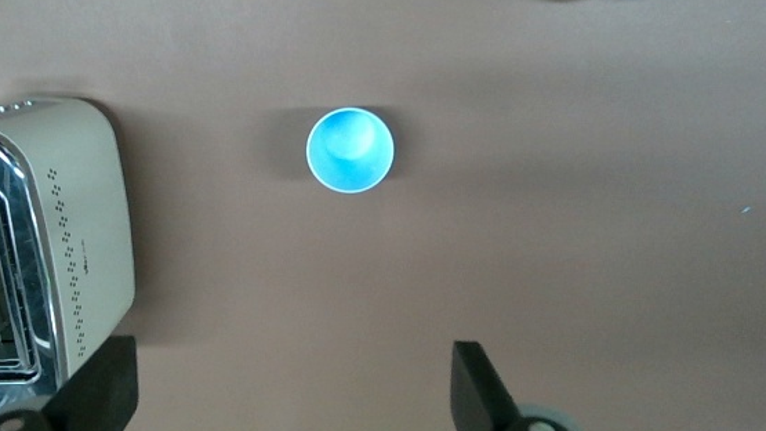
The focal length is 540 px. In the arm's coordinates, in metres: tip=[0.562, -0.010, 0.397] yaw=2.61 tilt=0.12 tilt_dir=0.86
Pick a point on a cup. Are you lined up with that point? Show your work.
Cup: pixel (349, 147)
Where the gripper would land: (327, 148)
Gap right in the image ~ 0.023 m
Gap up in the image ~ 0.000 m
Image right, in the arm's axes = (cos(yaw), sin(yaw)) = (cos(2.61), sin(2.61)) = (-0.862, 0.507)
Image up, in the arm's axes = (-sin(yaw), cos(yaw)) = (-0.507, -0.862)
Move = gap right * image right + gap up * image up = 0.023 * (-0.862, 0.507) + 0.000 * (-0.507, -0.862) = (-0.020, 0.012) m
Goal = tip + move = (0.562, -0.010) + (-0.020, 0.012) = (0.542, 0.002) m
Distance to move = sqrt((-0.020)**2 + 0.012**2) = 0.023 m
Lined up (within 0.02 m)? 0.023 >= 0.02, so no
